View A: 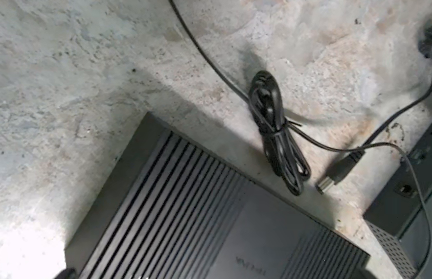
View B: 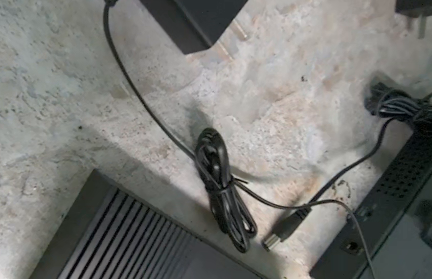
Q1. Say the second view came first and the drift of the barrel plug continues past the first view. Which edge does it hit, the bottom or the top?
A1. the top

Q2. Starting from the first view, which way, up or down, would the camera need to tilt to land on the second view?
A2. up

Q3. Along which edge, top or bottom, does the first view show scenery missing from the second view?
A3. bottom

